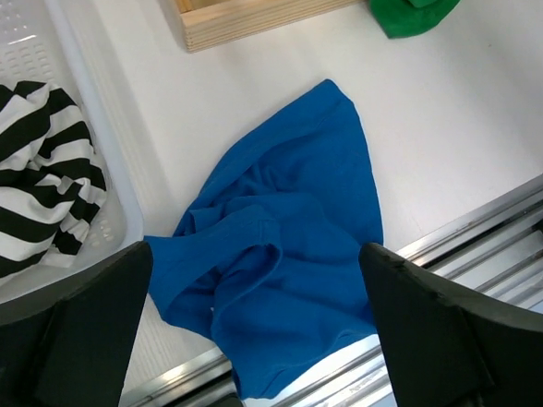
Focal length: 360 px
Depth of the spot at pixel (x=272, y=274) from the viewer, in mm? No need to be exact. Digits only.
349
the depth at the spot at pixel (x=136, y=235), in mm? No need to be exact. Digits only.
283
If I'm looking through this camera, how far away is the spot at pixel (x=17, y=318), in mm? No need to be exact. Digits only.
71
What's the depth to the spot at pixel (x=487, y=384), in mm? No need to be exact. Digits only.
70
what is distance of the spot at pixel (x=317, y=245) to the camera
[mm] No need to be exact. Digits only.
358
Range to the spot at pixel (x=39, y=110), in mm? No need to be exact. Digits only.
291
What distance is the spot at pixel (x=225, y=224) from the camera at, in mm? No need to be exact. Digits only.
342
